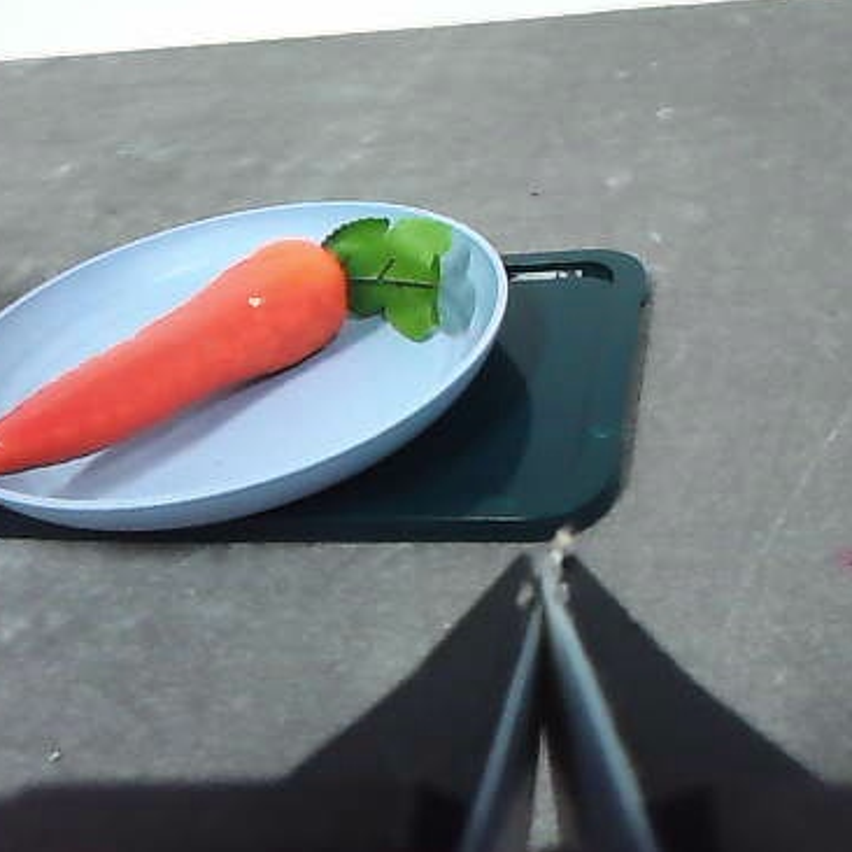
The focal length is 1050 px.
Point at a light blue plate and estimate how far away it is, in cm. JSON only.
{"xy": [289, 434], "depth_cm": 35.3}
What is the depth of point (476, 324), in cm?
36.9
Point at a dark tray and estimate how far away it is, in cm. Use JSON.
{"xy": [522, 462], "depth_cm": 33.1}
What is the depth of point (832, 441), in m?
0.326
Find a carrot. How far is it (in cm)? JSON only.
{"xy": [275, 306], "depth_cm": 35.9}
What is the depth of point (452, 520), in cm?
31.2
